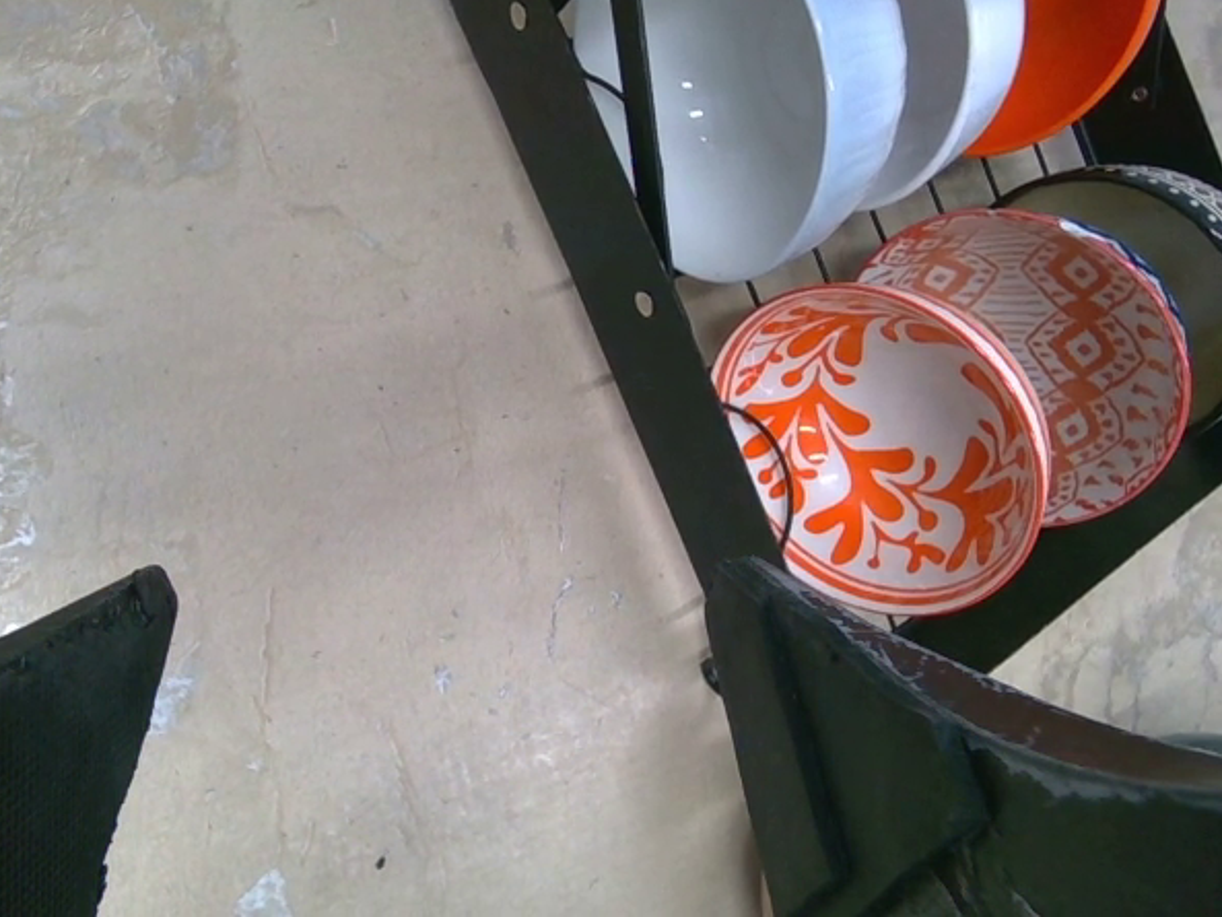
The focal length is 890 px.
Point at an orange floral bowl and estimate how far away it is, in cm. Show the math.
Pixel: (885, 392)
Edges: (834, 286), (963, 607)
Size in pixels = √((963 - 834)² + (607 - 286)²) = 346 px
Physical size ≈ 10.7 cm
Depth = focal length · physical size / size in pixels = 890 · 10.7 / 346 = 27.5 cm
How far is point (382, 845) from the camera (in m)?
0.285
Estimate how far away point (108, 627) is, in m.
0.122
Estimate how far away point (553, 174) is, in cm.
29.3
